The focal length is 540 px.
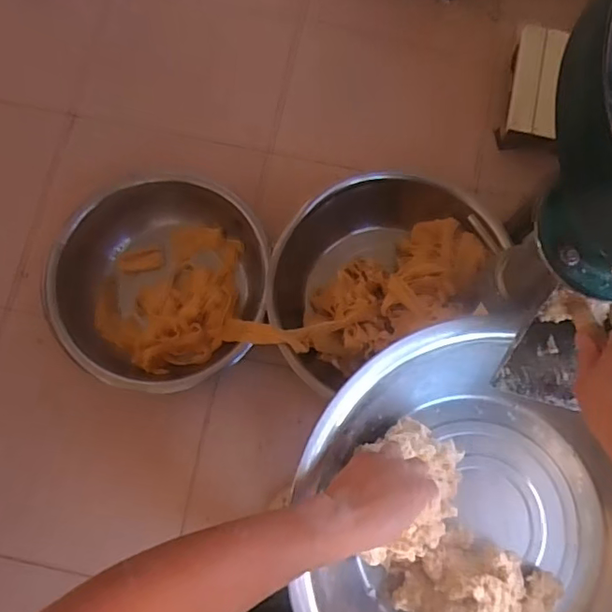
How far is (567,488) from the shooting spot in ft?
2.23

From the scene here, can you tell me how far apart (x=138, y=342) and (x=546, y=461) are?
1034 millimetres

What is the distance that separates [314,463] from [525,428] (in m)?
0.30

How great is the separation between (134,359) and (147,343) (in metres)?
0.06

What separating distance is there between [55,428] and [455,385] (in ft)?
3.91

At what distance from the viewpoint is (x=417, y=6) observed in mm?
1683

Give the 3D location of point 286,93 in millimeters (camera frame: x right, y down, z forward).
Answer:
(-57, -631, 1601)

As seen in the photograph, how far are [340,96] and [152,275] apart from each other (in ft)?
2.74

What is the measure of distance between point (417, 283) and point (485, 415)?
608 millimetres

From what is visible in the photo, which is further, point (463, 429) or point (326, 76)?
point (326, 76)

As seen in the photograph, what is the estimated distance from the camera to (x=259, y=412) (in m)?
1.48

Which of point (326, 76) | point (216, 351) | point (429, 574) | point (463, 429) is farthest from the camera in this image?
point (326, 76)

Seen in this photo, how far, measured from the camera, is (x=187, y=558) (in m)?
0.40

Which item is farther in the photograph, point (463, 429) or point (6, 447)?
point (6, 447)

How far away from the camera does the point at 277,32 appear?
1.61 meters

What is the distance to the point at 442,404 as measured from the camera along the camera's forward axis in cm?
71.1

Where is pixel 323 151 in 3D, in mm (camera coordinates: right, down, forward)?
(56, -500, 1743)

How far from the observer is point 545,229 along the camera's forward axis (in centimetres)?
52.0

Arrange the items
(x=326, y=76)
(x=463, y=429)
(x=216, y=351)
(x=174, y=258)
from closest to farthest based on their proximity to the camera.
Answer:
1. (x=463, y=429)
2. (x=216, y=351)
3. (x=174, y=258)
4. (x=326, y=76)

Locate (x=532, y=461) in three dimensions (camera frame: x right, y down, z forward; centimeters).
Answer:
(29.1, 20.0, 69.3)

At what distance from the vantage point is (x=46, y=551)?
4.649 feet

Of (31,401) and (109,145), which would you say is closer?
(31,401)

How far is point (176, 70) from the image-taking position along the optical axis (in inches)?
65.46
